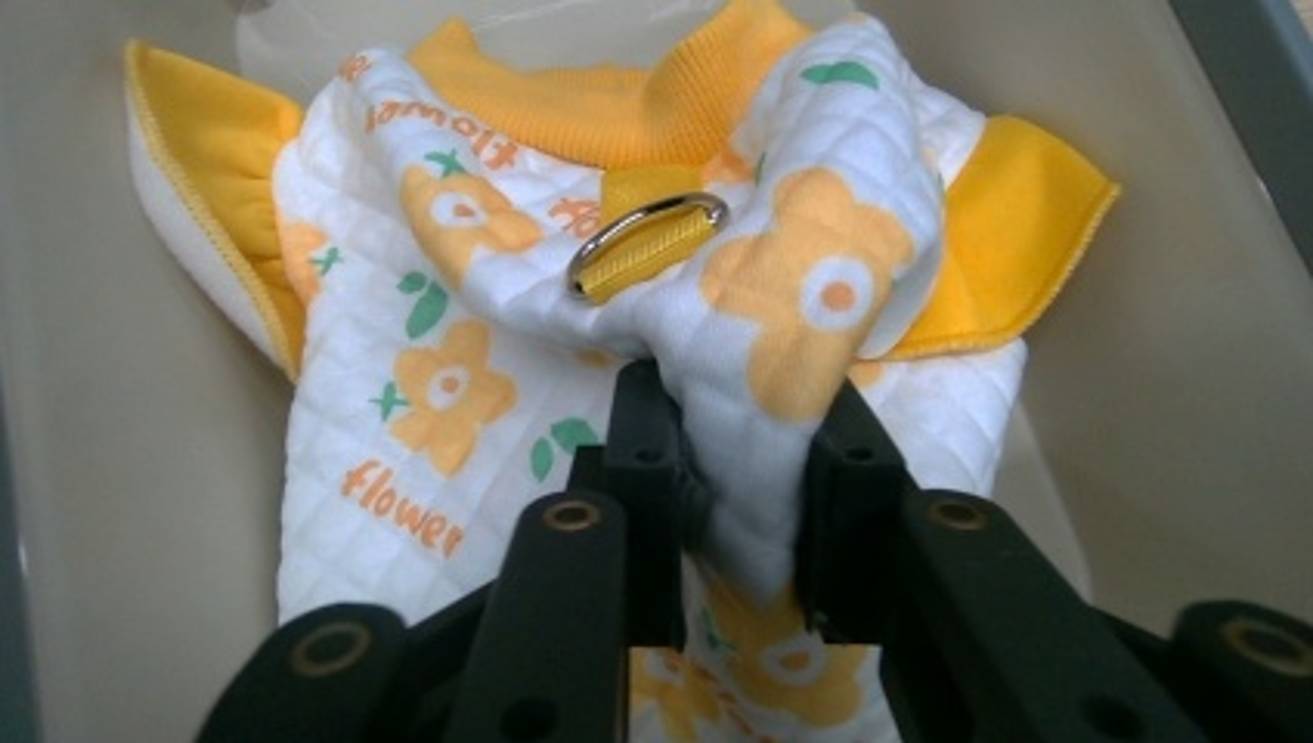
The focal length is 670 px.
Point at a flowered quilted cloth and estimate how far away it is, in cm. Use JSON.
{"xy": [453, 156], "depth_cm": 11.9}
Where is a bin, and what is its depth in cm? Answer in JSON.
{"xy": [1156, 487], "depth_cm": 13.7}
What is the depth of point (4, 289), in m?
0.095
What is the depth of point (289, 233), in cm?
14.7
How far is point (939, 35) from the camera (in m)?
0.162
